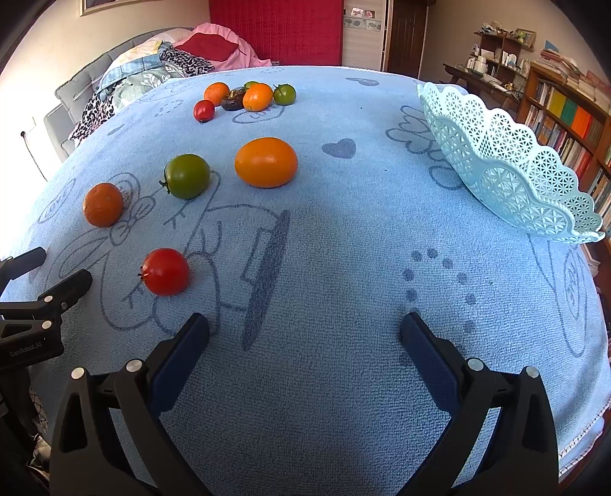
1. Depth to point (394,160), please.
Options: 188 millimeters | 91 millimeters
188 millimeters
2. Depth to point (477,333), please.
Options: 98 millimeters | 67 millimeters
98 millimeters
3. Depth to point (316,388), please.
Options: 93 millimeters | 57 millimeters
93 millimeters
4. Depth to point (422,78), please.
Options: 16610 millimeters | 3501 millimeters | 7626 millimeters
3501 millimeters
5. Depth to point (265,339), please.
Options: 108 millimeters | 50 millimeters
108 millimeters
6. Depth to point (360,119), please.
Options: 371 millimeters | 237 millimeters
237 millimeters
